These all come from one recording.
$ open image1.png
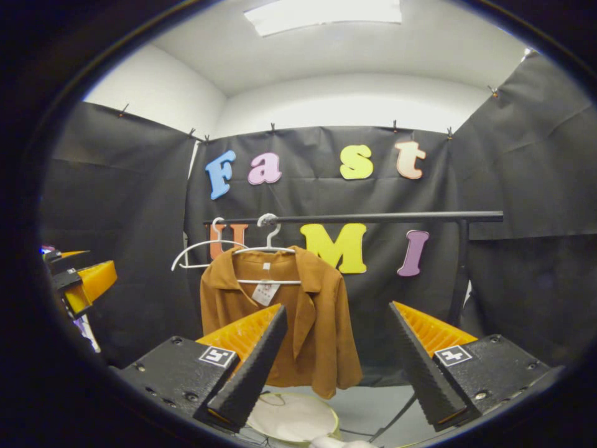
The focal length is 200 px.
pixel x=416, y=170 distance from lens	96.5 cm
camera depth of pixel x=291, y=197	112.0 cm
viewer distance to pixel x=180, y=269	103.6 cm
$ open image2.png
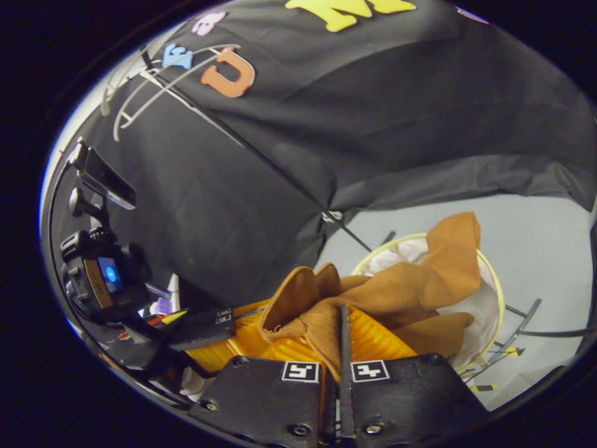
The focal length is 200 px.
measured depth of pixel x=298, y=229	115.6 cm
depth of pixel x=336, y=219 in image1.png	36.0 cm
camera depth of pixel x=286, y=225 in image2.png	113.3 cm
